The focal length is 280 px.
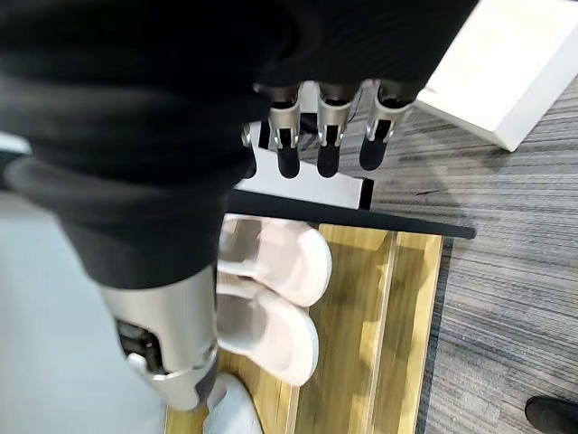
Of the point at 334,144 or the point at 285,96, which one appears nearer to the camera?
the point at 285,96

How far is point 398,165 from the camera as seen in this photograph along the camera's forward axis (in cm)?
76.2

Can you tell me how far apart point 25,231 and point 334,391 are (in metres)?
0.55

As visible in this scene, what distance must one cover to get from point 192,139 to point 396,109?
0.11 meters

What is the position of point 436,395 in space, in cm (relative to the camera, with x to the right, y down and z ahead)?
(36.9, 37.8, 64.7)

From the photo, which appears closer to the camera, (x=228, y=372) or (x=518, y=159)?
(x=228, y=372)

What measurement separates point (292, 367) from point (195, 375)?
0.27 m

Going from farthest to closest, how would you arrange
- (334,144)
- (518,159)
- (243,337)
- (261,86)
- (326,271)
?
1. (518,159)
2. (243,337)
3. (326,271)
4. (334,144)
5. (261,86)

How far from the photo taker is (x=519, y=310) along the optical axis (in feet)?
1.77

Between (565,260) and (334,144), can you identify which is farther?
(565,260)

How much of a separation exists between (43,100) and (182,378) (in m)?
0.07

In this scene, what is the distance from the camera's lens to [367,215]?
0.38 metres

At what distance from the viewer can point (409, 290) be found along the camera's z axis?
0.61m

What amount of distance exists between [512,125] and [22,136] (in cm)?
66.7

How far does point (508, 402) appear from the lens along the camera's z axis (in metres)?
0.54

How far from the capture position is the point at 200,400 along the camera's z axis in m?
0.09

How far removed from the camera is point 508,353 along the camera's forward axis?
54.8 centimetres

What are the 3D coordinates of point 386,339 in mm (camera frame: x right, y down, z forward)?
(250, 247, 641)

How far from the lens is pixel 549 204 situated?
516 mm

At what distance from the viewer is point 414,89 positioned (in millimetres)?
106

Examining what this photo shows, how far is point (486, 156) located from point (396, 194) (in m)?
0.21

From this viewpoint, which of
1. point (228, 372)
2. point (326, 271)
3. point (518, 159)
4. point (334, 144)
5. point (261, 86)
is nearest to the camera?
point (261, 86)

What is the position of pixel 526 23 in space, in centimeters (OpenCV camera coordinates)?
(40.6, -33.3, 44.4)
